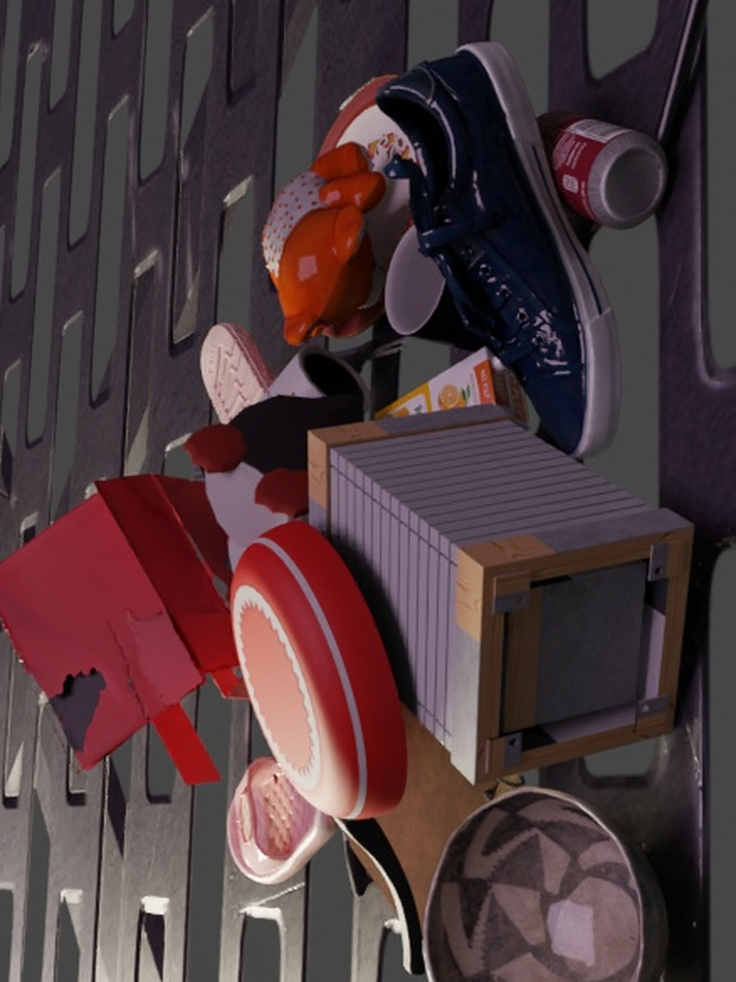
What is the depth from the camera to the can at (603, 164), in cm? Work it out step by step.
Edge pixels: (550, 167), (668, 167)
True span parallel to the image plane ≈ 8.1 cm
Span in the image = 668 - 550 = 118 px
Focal length ≈ 1540 px
Depth = focal length · true span / span in the image = 1540 · 8.1 / 118 = 105.7 cm
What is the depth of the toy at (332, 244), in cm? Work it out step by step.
Edge pixels: (330, 149), (306, 341)
True span parallel to the image plane ≈ 16.4 cm
Span in the image = √((330 - 306)² + (341 - 149)²) = 193 px
Depth = focal length · true span / span in the image = 1540 · 16.4 / 193 = 130.9 cm
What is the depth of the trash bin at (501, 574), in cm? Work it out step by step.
Edge pixels: (309, 523), (691, 523)
True span parallel to the image plane ≈ 24.9 cm
Span in the image = 691 - 309 = 382 px
Depth = focal length · true span / span in the image = 1540 · 24.9 / 382 = 100.4 cm
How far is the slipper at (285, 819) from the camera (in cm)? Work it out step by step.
Edge pixels: (235, 787), (309, 862)
True span parallel to the image plane ≈ 9.2 cm
Span in the image = √((309 - 235)² + (862 - 787)²) = 105 px
Depth = focal length · true span / span in the image = 1540 · 9.2 / 105 = 134.9 cm
